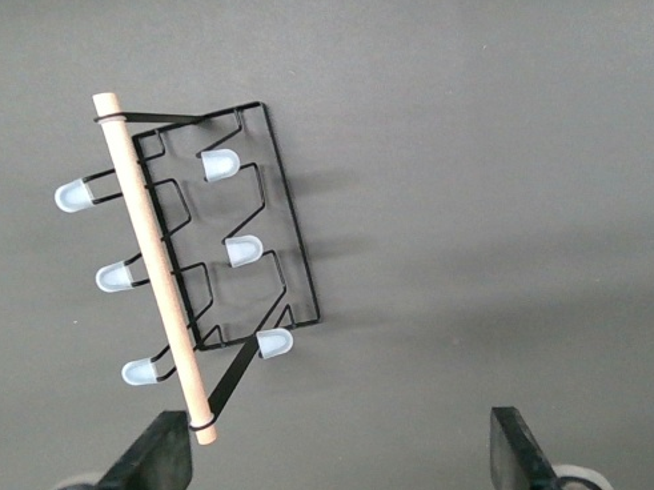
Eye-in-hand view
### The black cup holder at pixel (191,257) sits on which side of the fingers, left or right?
left

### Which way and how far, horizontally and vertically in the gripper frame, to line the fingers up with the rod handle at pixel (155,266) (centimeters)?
left: 13.6; up: 3.4

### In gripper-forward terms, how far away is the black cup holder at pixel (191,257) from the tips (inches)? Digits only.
14.2

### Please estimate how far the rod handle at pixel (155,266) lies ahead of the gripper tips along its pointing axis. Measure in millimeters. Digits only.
182

